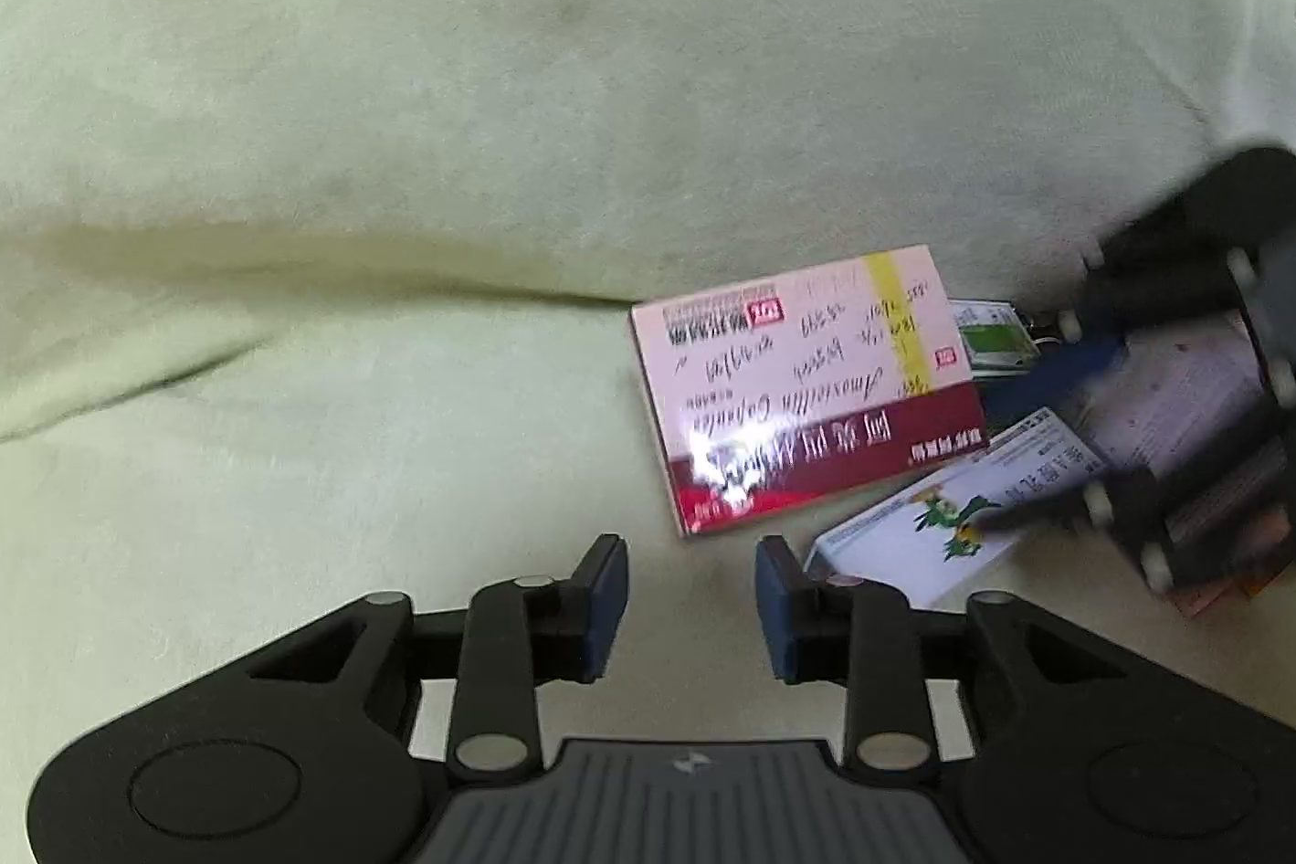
Can the hand, opened 100 millimeters, get around the red-and-white box? True or false? -> True
how long is the thing, the red-and-white box -> Best guess, 100 millimeters.
